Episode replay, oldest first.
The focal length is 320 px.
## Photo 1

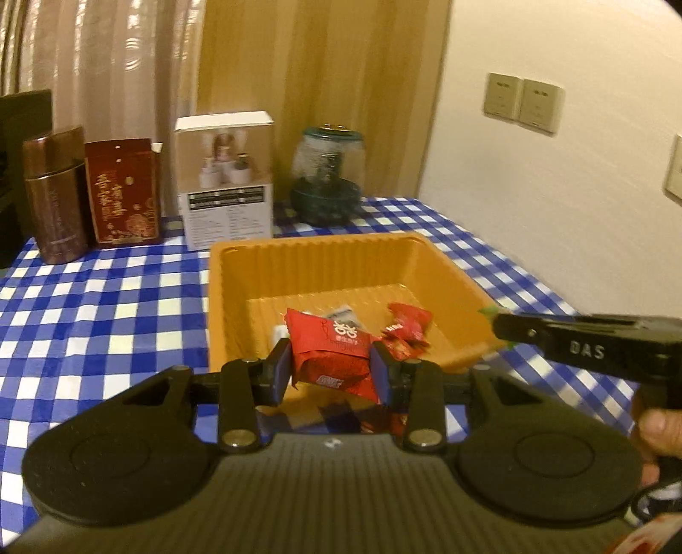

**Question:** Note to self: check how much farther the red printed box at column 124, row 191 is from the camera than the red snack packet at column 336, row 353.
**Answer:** 9.0 inches

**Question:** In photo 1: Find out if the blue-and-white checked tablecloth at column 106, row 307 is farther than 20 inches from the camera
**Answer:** nope

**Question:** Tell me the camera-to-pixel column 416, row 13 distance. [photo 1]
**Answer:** 19.0 inches

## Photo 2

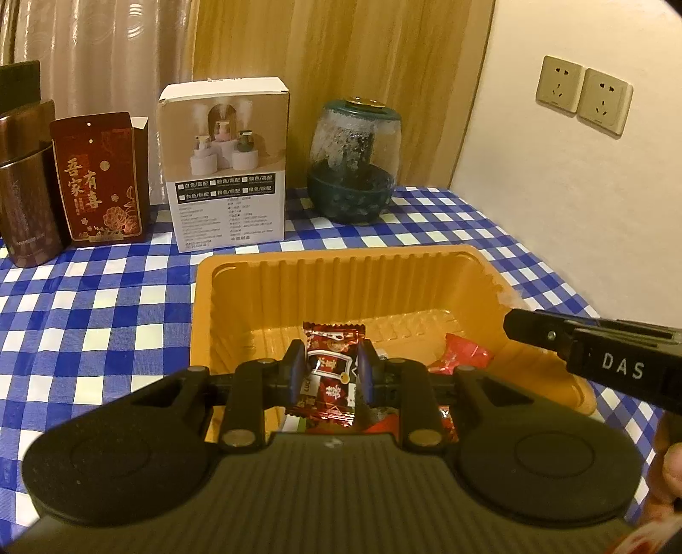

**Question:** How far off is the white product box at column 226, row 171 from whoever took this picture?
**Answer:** 12.1 inches

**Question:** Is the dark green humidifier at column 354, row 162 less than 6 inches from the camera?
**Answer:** nope

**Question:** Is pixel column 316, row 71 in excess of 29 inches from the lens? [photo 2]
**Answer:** nope

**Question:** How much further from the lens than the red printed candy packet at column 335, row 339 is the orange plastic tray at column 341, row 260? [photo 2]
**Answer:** 4.7 inches

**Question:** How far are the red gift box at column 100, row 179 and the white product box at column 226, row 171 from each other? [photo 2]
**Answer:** 6.0 inches

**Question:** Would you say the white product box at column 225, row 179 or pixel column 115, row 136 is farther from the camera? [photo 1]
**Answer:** pixel column 115, row 136

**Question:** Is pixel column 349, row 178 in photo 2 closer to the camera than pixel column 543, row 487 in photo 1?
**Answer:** nope

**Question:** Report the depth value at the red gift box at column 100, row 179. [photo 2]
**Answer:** 10.9 inches

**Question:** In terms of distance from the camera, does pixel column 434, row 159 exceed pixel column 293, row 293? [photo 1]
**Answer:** yep

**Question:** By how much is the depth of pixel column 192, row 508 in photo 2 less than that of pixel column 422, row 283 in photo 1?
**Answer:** 13.9 inches

